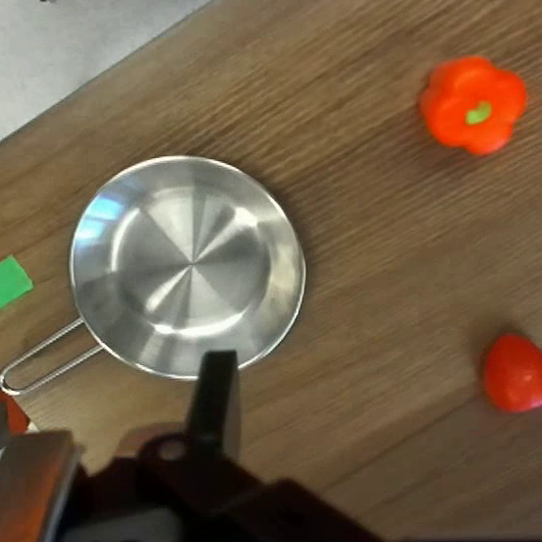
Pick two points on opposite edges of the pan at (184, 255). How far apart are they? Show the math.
Physical size ≈ 12.9 cm
Opposite edges: (137, 164), (156, 374)
Size in pixels = √((156 - 137)² + (374 - 164)²) = 211 px
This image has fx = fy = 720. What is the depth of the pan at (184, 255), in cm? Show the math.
Distance from the camera = focal length · physical size / size in pixels = 720 · 12.9 / 211 = 44.0 cm
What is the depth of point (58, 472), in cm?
10.6
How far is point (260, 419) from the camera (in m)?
0.478
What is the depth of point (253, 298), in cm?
44.7
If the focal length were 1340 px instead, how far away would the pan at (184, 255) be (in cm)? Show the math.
Distance from the camera = focal length · physical size / size in pixels = 1340 · 12.9 / 211 = 81.9 cm
